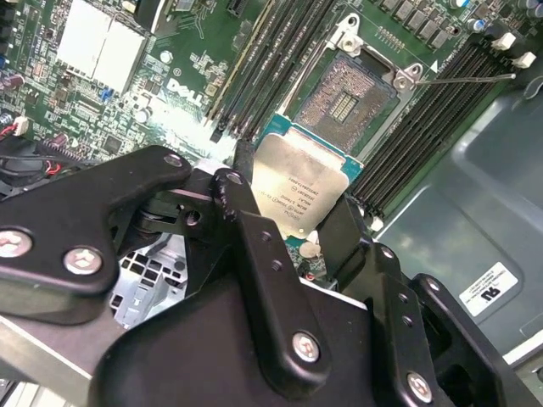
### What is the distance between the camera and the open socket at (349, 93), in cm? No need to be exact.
About 24 centimeters.

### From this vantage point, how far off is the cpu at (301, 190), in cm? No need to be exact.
About 15 centimeters.

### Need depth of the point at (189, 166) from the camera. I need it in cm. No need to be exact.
About 11 centimeters.

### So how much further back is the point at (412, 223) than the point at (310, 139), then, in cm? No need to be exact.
About 12 centimeters.

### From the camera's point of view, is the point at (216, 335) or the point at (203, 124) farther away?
The point at (203, 124).

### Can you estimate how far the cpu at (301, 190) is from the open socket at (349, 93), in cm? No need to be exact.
About 12 centimeters.

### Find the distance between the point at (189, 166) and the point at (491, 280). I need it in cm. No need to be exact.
About 18 centimeters.

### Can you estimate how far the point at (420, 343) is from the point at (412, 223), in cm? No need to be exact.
About 20 centimeters.

